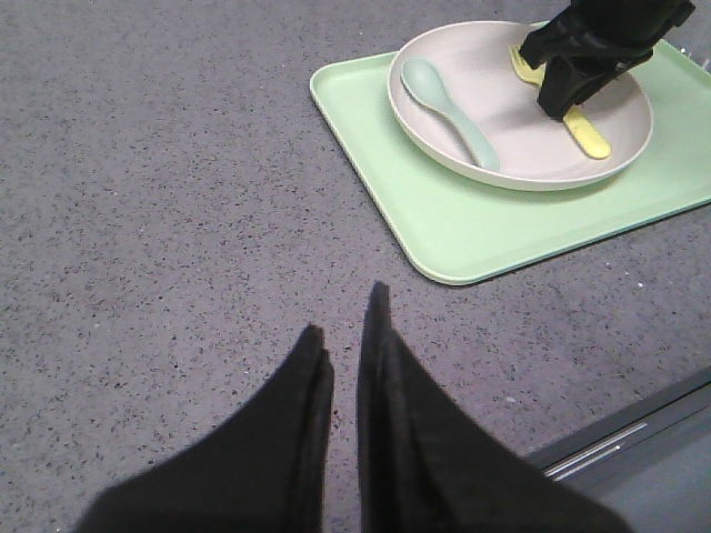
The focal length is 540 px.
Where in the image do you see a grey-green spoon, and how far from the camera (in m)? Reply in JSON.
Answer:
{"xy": [449, 106], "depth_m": 0.480}

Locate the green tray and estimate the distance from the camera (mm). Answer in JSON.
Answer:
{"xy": [479, 233], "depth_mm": 404}

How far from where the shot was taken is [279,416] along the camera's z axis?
8.0 cm

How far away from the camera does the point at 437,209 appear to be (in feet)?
1.37

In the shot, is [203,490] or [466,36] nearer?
[203,490]

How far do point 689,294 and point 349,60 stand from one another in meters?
0.36

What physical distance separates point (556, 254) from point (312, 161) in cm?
20.3

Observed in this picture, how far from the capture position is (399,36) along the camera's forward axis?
580mm

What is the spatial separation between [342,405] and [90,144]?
11.98 inches

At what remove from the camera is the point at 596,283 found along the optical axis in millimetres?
381

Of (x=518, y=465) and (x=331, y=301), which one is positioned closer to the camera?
(x=518, y=465)

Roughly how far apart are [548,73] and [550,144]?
0.06 meters

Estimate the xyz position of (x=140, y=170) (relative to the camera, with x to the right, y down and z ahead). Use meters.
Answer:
(-0.171, -0.057, 0.435)

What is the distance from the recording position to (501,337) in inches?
13.82

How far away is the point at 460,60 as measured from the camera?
1.763ft

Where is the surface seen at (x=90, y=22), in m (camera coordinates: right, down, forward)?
(-0.276, -0.227, 0.570)

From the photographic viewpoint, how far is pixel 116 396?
31.6cm

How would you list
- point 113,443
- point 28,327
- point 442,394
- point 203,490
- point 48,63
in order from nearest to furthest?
point 203,490 → point 442,394 → point 113,443 → point 28,327 → point 48,63

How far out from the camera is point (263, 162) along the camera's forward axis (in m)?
0.45
